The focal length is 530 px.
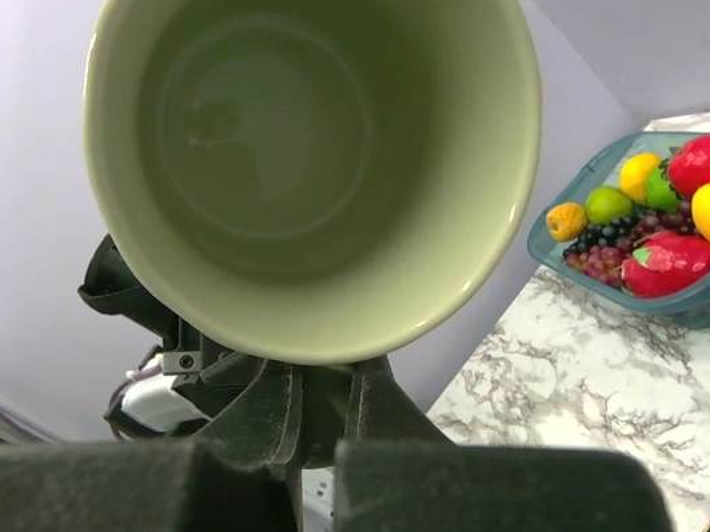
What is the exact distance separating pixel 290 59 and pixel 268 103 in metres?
0.013

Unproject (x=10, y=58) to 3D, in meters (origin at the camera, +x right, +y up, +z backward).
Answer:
(-0.472, 0.285, -0.719)

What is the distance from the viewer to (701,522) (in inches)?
18.36

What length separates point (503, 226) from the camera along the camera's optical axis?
4.19 inches

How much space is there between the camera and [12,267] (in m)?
0.749

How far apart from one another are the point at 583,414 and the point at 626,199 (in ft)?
1.104

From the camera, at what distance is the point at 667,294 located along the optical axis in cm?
57.6

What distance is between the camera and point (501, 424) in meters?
0.752

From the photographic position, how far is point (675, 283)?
1.866 ft

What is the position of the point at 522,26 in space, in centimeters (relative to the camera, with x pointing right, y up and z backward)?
(3.3, 4.7, -10.2)

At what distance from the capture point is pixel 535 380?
752 millimetres

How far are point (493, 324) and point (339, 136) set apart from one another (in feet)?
2.759

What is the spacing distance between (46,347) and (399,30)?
817mm

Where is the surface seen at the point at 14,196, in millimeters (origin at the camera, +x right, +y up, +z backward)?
(-482, 98, -739)

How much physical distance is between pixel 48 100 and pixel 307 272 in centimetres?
76.2

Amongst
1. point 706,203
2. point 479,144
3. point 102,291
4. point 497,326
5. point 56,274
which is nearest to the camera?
point 479,144

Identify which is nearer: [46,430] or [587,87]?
[46,430]

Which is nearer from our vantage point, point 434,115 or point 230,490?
point 230,490

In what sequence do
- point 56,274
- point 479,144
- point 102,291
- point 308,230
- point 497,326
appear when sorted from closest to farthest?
1. point 479,144
2. point 308,230
3. point 102,291
4. point 56,274
5. point 497,326

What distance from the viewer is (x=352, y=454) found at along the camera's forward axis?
3.4cm

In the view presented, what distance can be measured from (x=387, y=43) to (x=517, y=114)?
4.5 cm

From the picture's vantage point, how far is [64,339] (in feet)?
2.553

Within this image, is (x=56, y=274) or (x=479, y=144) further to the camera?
(x=56, y=274)
